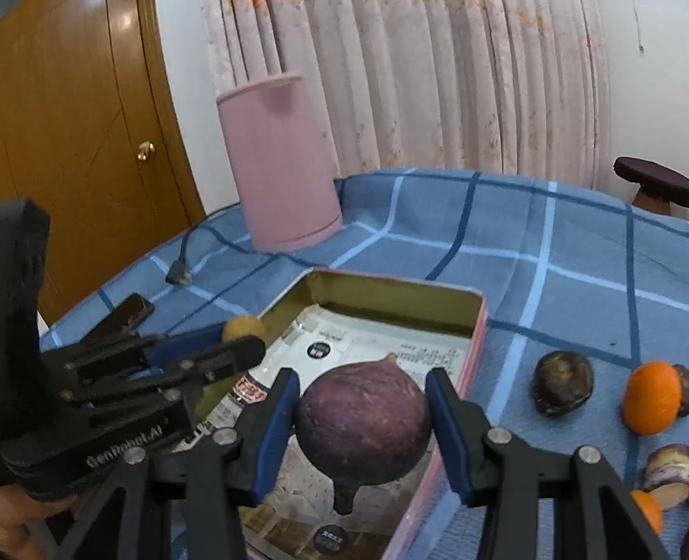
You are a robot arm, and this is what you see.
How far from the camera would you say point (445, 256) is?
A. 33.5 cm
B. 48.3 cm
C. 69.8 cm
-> A
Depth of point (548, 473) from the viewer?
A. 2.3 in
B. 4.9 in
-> A
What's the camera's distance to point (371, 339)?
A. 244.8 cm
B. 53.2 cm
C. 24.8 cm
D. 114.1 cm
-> C
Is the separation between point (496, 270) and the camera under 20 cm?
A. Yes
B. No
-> B
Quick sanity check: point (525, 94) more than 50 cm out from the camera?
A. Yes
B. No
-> A
